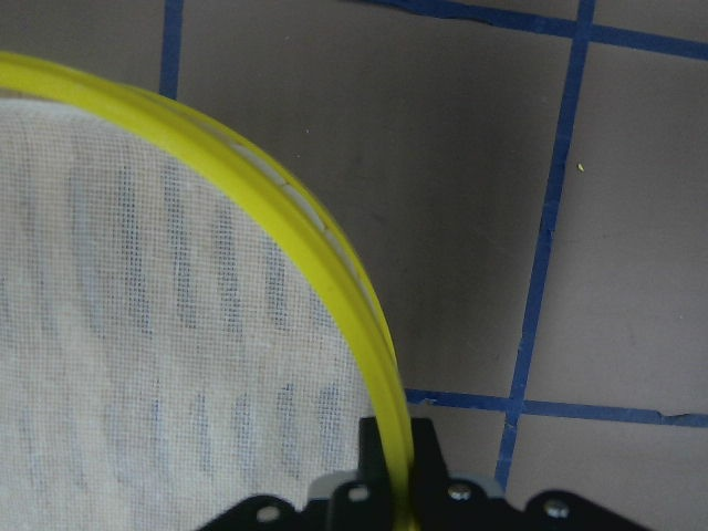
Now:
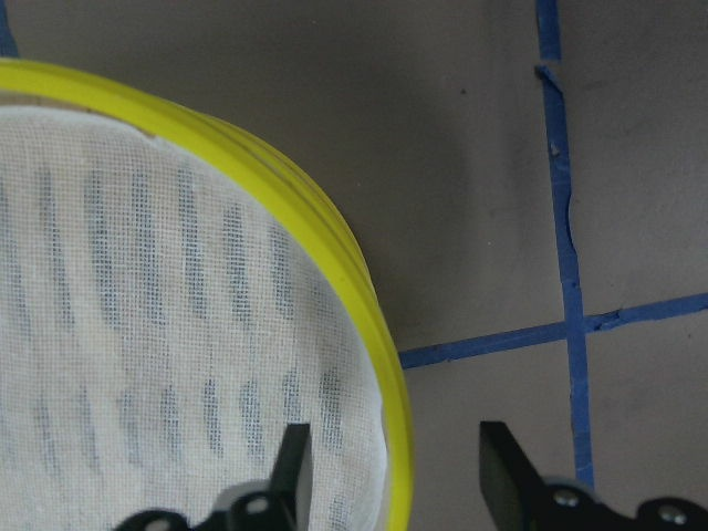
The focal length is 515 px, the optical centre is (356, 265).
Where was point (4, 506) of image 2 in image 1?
out of view
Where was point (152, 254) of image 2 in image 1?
moved
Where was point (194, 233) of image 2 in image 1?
moved
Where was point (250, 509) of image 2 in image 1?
on the gripper
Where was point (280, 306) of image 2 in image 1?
moved
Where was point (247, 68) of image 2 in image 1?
out of view
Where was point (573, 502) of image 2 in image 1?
on the gripper
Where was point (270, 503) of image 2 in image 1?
on the gripper
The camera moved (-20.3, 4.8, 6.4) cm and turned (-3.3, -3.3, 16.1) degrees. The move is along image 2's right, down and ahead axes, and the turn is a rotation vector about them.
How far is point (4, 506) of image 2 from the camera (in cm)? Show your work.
Match in image 1: out of view, so can't triangulate
Depth by eye ≈ 17.5 cm
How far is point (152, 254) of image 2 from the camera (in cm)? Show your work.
Match in image 1: it moved, so can't triangulate
Depth by eye ≈ 16.1 cm
